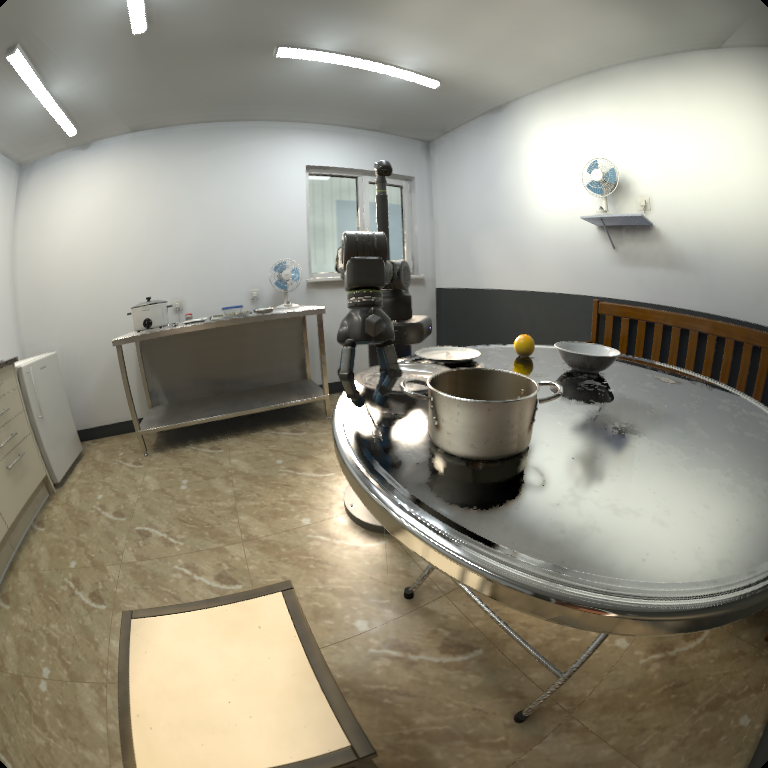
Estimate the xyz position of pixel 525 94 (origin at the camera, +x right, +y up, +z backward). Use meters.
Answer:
(1.108, 2.266, -1.641)

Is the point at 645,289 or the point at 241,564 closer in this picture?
the point at 241,564

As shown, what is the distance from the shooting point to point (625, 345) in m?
1.591

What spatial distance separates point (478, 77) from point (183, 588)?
3375 mm

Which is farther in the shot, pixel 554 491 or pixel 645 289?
pixel 645 289

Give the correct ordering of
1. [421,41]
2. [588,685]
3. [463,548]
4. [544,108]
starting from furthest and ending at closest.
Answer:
[544,108]
[421,41]
[588,685]
[463,548]

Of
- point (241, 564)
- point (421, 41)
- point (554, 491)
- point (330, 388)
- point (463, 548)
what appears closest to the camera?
point (463, 548)

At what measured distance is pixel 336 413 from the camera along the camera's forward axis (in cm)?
58.0

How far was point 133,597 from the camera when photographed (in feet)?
2.557

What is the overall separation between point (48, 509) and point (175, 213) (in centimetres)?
233.6

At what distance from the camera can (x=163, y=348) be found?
87.39 inches

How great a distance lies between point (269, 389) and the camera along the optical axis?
258.8 cm

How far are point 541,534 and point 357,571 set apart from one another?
999 mm

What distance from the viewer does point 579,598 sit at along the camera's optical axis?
0.181 metres

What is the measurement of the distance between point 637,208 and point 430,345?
244.7 cm

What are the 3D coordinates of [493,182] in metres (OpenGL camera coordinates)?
(0.928, 1.708, -2.273)

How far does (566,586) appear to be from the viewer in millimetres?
197

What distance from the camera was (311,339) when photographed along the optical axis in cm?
282.5

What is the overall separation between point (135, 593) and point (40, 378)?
5.345ft

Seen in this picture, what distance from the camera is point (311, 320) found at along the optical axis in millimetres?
2781

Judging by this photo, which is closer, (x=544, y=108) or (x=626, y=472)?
(x=626, y=472)

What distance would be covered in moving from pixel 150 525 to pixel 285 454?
37.26 inches

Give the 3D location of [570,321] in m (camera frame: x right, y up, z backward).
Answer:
(1.309, 0.439, -1.989)
